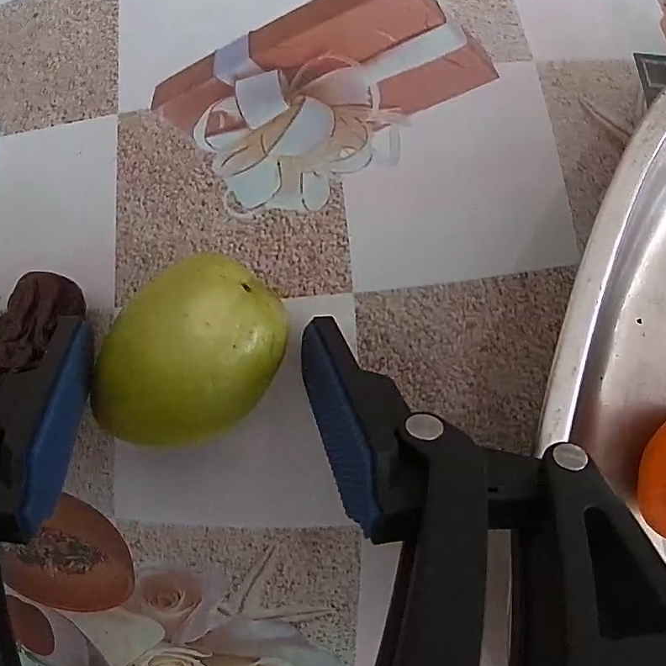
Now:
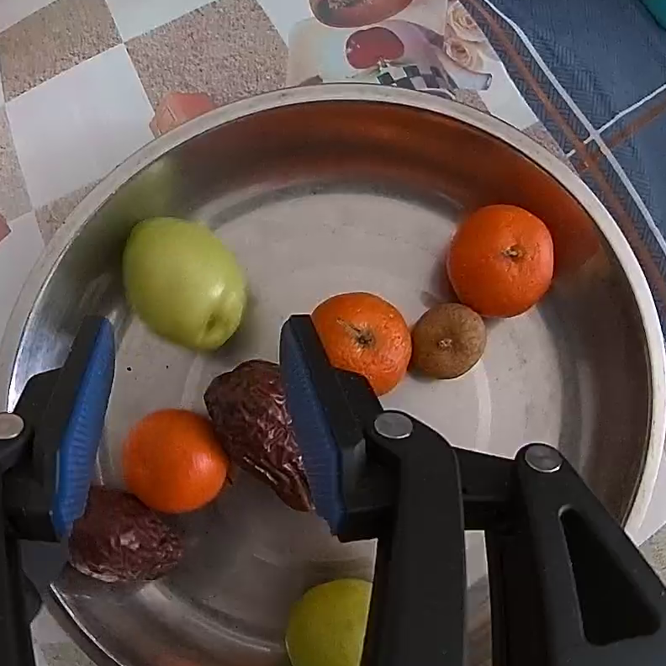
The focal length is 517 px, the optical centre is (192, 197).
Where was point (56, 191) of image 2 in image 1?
[565, 50]
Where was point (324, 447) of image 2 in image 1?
on the gripper
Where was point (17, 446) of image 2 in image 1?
on the gripper
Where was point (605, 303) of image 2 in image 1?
out of view
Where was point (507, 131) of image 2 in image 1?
out of view
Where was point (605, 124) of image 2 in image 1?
out of view
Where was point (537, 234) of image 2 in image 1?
out of view
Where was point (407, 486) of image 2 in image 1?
on the gripper
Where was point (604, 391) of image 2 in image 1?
out of view
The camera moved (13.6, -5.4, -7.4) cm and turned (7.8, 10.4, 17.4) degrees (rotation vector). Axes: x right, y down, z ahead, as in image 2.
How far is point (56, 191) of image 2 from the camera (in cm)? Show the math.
Match in image 1: (565, 50)
Lens distortion: too large to triangulate
Estimated depth ≈ 22.5 cm
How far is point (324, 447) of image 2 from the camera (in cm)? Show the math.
Match in image 1: it moves with the camera, so can't triangulate
Estimated depth ≈ 7.7 cm
